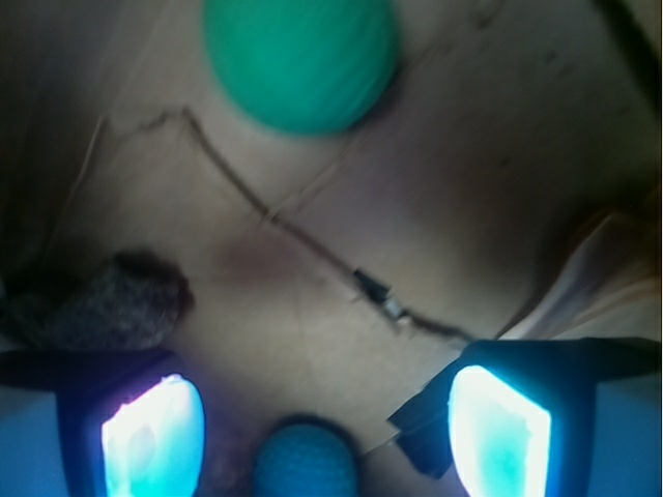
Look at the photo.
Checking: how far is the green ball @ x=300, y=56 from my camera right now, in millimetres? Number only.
64
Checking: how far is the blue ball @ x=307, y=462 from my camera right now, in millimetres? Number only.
126
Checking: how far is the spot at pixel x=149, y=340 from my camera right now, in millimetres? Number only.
107
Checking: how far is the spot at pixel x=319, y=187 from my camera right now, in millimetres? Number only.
98
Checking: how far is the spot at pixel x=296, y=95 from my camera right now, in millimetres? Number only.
67
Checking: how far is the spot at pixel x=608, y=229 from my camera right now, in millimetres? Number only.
89
